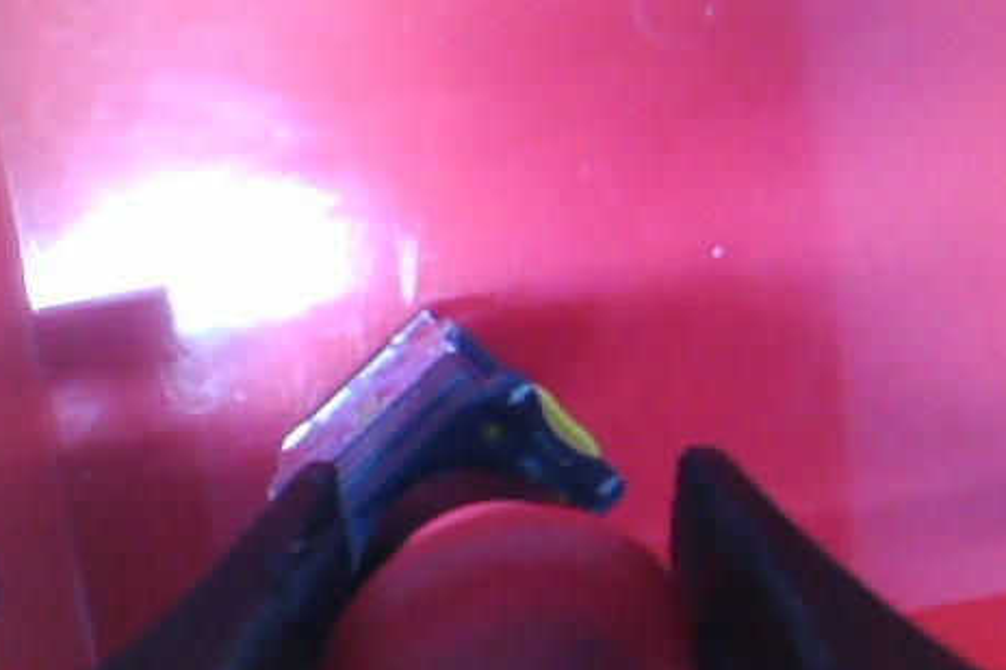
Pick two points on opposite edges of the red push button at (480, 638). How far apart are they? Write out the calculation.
Real size ≈ 3.3 cm
Endpoints: (332, 638), (688, 638)
Size in the image = 688 - 332 = 356 px
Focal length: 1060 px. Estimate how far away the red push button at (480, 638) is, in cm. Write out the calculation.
Depth = focal length · real size / size in the image = 1060 · 3.3 / 356 = 9.8 cm
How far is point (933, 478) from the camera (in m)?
0.18
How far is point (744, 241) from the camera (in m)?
0.18
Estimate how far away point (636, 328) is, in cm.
17.8
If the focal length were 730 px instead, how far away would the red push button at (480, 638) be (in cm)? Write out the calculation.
Depth = focal length · real size / size in the image = 730 · 3.3 / 356 = 6.8 cm
